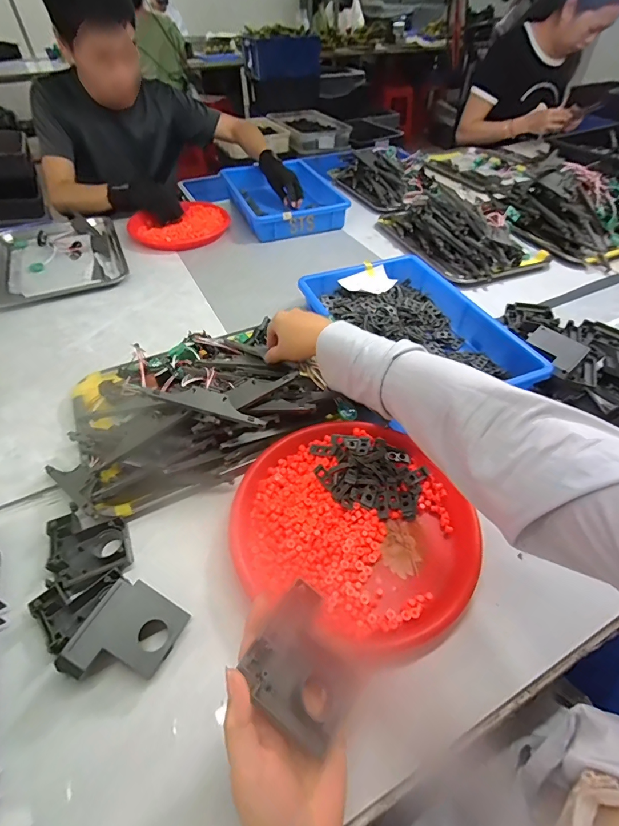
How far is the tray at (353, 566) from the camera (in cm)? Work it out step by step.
Opposite edges: (228, 541), (482, 541)
Physical span: about 27.8 cm
Span in the image = 482 - 228 = 254 px
Focal length: about 380 px
Depth = focal length * physical span / span in the image = 380 * 27.8 / 254 = 41.6 cm
